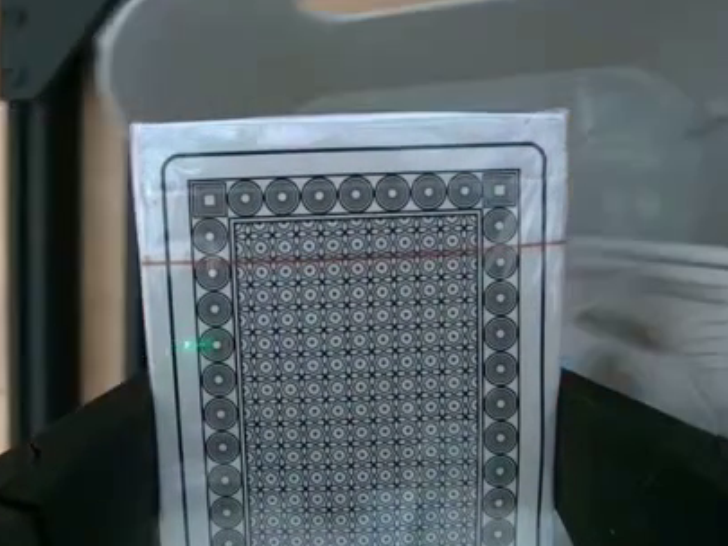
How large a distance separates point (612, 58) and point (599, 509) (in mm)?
128

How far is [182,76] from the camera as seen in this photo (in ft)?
0.455

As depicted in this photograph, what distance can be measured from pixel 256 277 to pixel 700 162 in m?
0.135

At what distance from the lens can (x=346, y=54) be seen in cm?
15.4

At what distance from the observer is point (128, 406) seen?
8.2 centimetres

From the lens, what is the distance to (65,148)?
0.204 m

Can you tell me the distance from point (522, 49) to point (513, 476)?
0.372ft

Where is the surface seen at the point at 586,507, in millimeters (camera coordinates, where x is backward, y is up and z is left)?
(-89, -34, -32)

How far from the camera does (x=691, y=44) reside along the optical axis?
0.544 ft

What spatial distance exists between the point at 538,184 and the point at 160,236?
0.058 metres

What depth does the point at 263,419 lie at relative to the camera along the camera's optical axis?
0.091 meters

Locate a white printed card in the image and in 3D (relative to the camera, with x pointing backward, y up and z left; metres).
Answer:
(351, 358), at (-0.093, -0.014, 0.002)

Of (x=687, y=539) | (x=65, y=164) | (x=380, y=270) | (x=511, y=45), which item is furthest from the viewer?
(x=65, y=164)

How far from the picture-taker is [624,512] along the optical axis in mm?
81

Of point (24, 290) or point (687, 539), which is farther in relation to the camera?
point (24, 290)

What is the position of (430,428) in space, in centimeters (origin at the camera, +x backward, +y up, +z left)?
(-9.6, -2.5, -1.0)

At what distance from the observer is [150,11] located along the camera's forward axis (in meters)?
0.125

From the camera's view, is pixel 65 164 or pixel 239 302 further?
pixel 65 164
